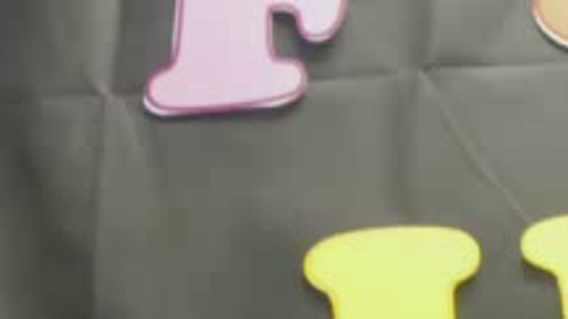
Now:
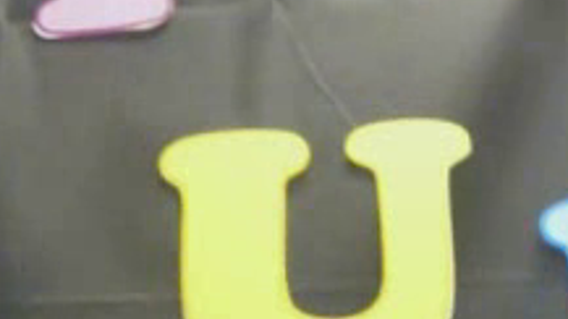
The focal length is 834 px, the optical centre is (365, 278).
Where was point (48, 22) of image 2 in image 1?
[161, 96]
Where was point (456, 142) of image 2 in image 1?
out of view
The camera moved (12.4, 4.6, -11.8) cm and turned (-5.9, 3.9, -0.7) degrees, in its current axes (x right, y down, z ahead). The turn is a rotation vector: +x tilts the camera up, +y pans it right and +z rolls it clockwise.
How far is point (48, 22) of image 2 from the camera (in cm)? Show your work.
Match in image 1: (161, 96)
Lens distortion: too large to triangulate
Estimated depth ≈ 100.2 cm
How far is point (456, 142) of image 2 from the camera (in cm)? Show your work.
Match in image 1: out of view, so can't triangulate
Estimated depth ≈ 95.7 cm
